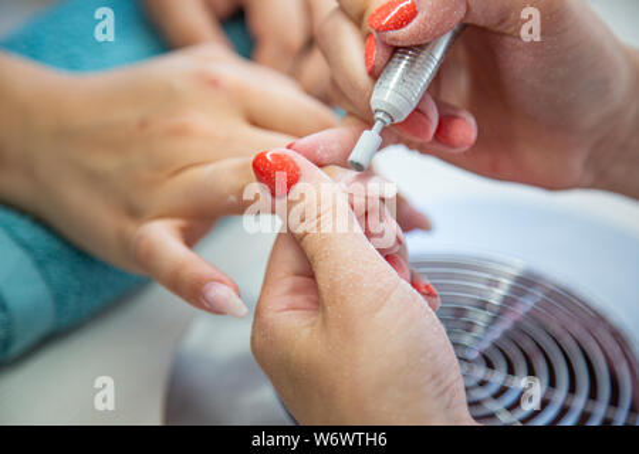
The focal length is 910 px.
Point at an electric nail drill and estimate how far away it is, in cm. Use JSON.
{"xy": [401, 91], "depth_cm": 34.3}
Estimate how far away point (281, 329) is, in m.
0.33
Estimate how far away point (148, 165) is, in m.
0.43
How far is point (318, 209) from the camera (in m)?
0.32
